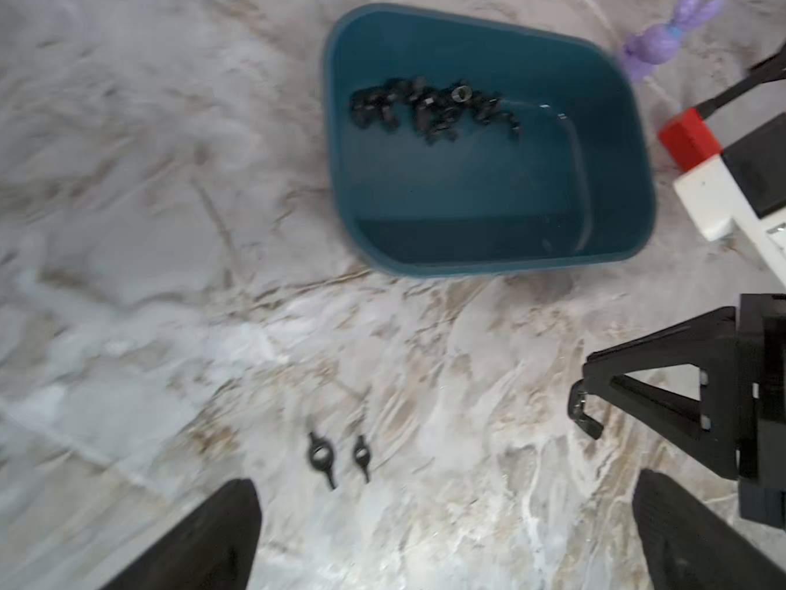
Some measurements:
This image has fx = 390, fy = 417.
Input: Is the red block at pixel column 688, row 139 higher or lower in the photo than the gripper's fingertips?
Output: In the photo, the red block at pixel column 688, row 139 appears higher than the gripper's fingertips.
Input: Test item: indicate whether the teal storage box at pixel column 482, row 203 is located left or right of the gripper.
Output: The answer is right.
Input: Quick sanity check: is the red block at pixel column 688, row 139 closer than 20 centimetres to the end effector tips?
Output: no
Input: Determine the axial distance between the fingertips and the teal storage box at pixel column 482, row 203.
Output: That'd be 24.4 centimetres.
